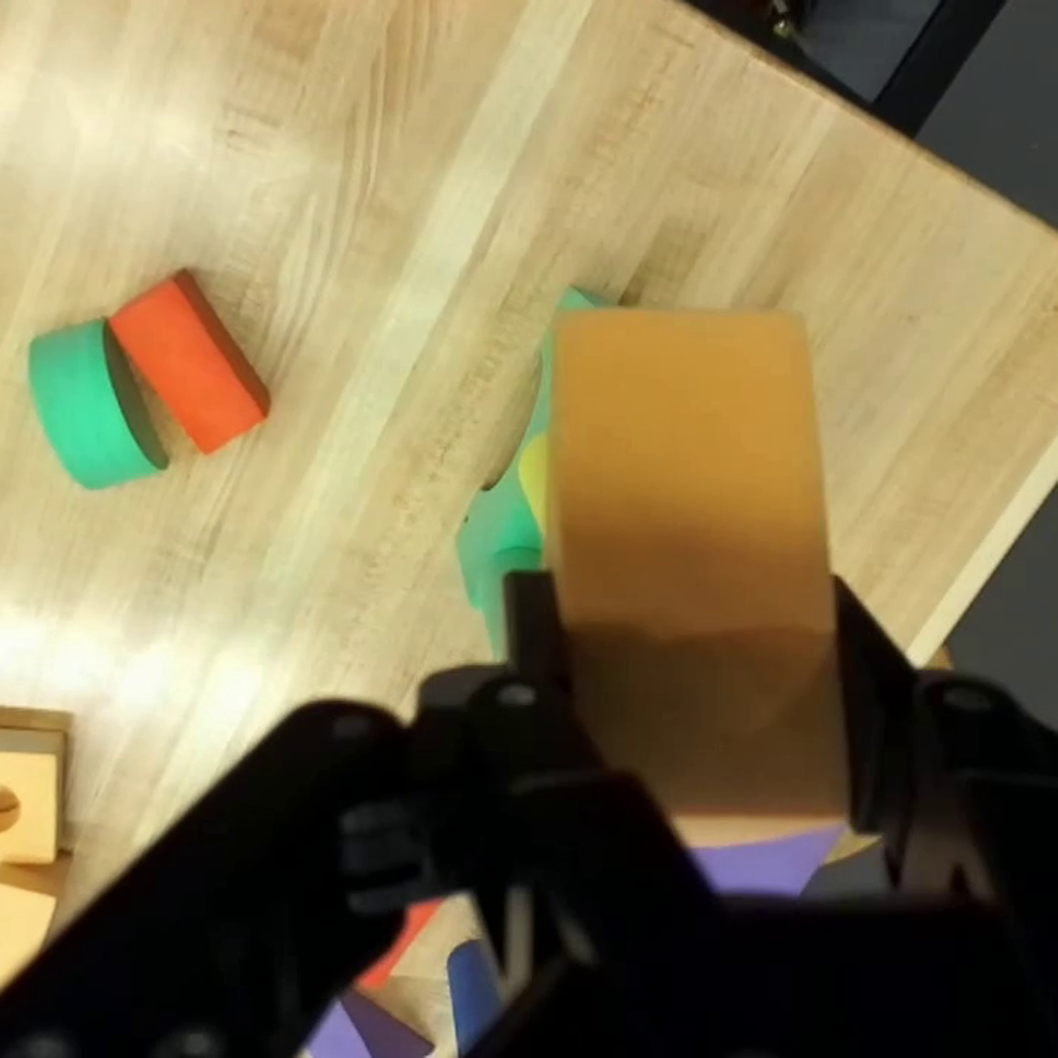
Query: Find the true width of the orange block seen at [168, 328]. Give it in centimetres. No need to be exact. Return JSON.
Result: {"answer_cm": 4}
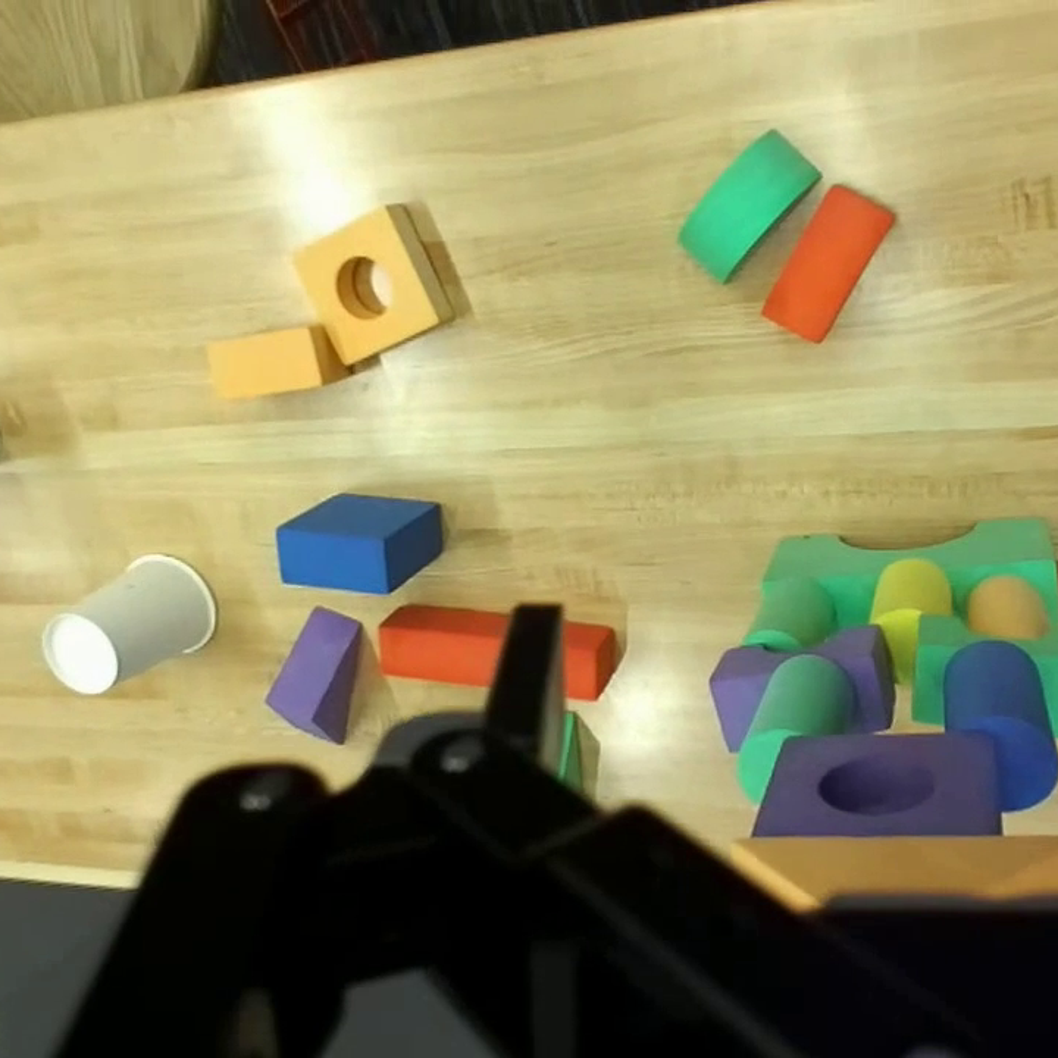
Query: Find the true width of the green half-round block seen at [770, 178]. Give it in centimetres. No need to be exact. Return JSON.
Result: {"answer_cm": 4}
